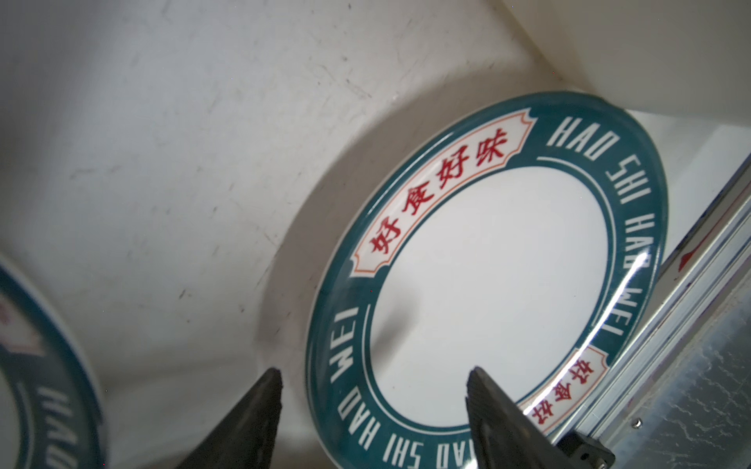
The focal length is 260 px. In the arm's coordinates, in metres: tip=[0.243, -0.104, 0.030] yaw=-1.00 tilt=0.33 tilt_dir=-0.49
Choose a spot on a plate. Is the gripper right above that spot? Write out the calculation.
Plate: at (494, 264)
Spot straight below the gripper: (362, 354)
Gap right in the picture ≈ 0.062 m
Gap up in the picture ≈ 0.027 m
Picture right, in the arm's axes = (cos(yaw), sin(yaw)) = (cos(-1.00), sin(-1.00)) = (0.540, -0.841)
Picture up, in the arm's axes = (-sin(yaw), cos(yaw)) = (0.841, 0.540)
Move = gap right * picture right + gap up * picture up = 0.062 * (0.540, -0.841) + 0.027 * (0.841, 0.540) = (0.056, -0.038) m
New position = tip + move = (0.243, -0.104) + (0.056, -0.038) = (0.299, -0.142) m
Distance to move = sqrt(0.056^2 + (-0.038)^2) = 0.068 m
Lined up (within 0.02 m)? 0.068 >= 0.02, so no
